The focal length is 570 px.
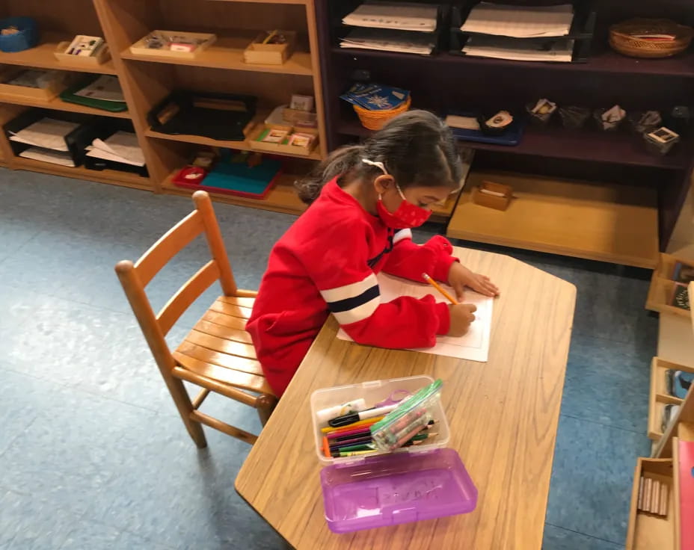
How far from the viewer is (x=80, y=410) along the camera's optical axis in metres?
1.84

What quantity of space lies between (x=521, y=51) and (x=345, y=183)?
3.41ft

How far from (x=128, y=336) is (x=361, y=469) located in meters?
1.44

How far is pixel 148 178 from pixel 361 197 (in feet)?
6.24

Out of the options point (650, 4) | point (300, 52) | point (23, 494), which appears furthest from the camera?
point (300, 52)

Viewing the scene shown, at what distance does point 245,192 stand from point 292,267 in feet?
4.95

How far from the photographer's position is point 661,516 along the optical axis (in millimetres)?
1254

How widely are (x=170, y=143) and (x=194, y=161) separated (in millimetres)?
144

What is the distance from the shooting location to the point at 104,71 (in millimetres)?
2475

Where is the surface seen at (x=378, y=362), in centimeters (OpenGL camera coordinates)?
(6, -17, -108)

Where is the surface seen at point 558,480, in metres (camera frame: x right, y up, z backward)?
(0.59, -0.57, -1.59)

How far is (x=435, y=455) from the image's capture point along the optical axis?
92 centimetres

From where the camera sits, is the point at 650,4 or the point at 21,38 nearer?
the point at 650,4

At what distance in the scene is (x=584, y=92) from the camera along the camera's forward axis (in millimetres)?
2201

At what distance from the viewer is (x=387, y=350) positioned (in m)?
1.10

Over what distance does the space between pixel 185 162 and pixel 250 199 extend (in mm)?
526

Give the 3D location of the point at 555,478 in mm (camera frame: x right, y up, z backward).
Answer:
(584, -571, -1593)

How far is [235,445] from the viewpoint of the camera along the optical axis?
172 cm

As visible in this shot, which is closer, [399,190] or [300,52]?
[399,190]

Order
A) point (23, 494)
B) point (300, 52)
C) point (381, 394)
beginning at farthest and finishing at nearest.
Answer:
point (300, 52), point (23, 494), point (381, 394)

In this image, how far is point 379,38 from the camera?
2.05 meters

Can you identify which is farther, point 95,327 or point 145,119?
point 145,119

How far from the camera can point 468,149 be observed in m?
2.40
